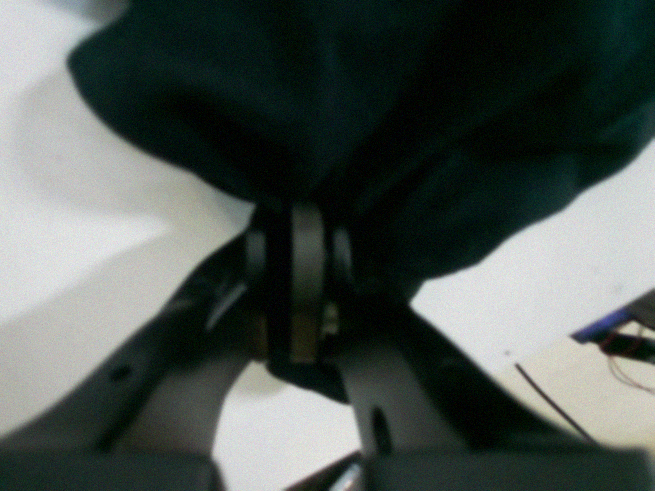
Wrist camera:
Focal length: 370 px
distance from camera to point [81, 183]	4 inches
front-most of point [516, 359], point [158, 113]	point [158, 113]
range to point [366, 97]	4 inches
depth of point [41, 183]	4 inches
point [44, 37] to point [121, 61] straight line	1 inch
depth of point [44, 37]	4 inches
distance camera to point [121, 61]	4 inches
